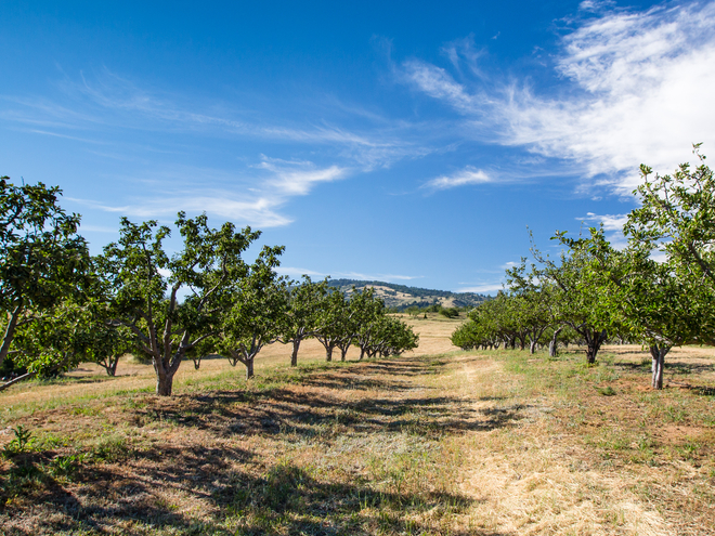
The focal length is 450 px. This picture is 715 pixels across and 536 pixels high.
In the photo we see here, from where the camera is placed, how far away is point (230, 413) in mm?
22503

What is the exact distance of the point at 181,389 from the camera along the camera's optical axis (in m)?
31.2

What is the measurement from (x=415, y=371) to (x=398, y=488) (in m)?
36.5

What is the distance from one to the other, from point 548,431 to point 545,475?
15.4 feet

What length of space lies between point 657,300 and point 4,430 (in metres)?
23.2

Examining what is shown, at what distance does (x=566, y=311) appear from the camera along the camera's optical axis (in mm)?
33400

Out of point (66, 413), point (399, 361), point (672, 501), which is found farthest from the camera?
point (399, 361)

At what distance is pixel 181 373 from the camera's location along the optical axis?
59506 mm

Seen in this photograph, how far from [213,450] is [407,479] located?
7218 mm

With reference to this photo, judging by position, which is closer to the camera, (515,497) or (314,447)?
(515,497)

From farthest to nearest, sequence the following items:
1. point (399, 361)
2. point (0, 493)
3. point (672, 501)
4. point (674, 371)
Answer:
1. point (399, 361)
2. point (674, 371)
3. point (0, 493)
4. point (672, 501)

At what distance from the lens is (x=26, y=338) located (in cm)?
1657

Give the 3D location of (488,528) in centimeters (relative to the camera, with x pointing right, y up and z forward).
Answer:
(290, -561, 904)

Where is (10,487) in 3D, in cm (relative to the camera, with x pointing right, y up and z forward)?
(-795, -536, 1269)

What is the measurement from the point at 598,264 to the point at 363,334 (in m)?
55.9

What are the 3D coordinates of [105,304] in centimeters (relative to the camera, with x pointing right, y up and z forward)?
(-799, -133, 1720)

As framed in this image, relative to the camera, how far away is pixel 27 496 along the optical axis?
12335 mm

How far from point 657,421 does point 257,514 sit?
14675 millimetres

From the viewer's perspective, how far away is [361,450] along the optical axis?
15.6 meters

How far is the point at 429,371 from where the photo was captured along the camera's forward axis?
4682 cm

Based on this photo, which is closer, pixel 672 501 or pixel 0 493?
pixel 672 501

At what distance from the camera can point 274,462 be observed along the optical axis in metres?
14.7
